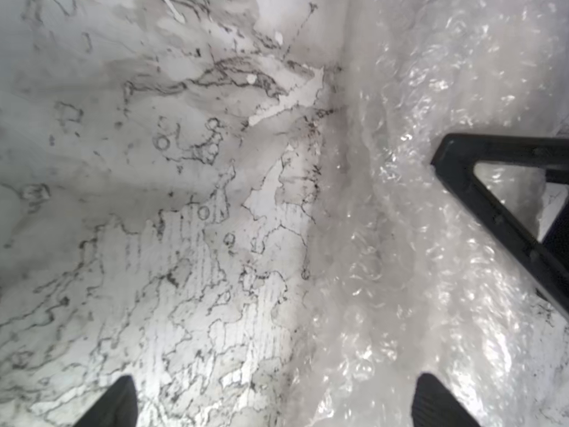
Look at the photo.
**Question:** Tell the distance of the fingers tips to the bubble wrap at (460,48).
**Answer:** 155 mm

